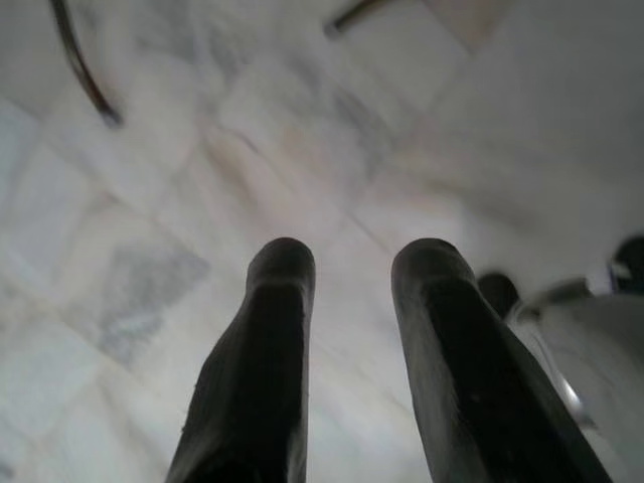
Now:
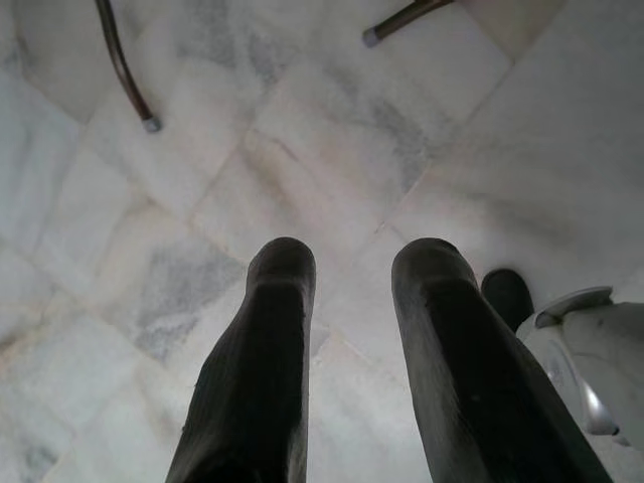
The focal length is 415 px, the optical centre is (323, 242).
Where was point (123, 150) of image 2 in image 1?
[83, 147]
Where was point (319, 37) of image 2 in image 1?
[280, 31]
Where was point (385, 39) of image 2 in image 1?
[346, 32]
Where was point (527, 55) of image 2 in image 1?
[484, 47]
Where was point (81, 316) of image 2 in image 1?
[40, 320]
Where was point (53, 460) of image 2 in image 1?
[10, 473]
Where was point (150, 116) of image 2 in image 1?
[109, 111]
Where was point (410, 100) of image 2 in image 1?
[371, 92]
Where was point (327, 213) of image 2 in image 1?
[291, 207]
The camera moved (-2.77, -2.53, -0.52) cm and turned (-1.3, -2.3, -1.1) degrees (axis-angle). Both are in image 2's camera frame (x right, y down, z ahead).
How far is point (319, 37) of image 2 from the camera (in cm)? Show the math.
Match in image 1: (280, 31)
Lens distortion: small
Corrected for the turn = (280, 31) rotated by (1.3, 2.3, 1.1) degrees = (301, 19)
Shift in x = 301 − 319 = -18 px
Pixels from centre = 301 − 323 = -22 px
Depth = (focal length × move right − pixels from centre × move ahead) / shift = (415 × (-2.77) − (-22) × (-0.52)) / (-18) = (-1149.55 − 11.44) / (-18) = -1160.99 / (-18) = 64.5 cm
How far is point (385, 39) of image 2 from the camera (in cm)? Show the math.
Match in image 1: (346, 32)
Lens distortion: small
Corrected for the turn = (346, 32) rotated by (1.3, 2.3, 1.1) degrees = (367, 20)
Shift in y = 20 − 39 = -19 px
Pixels from centre = 20 − 242 = -222 px
Depth = (focal length × move down − pixels from centre × move ahead) / shift = (415 × (-2.53) − (-222) × (-0.52)) / (-19) = (-1049.95 − 115.44) / (-19) = -1165.39 / (-19) = 61.3 cm
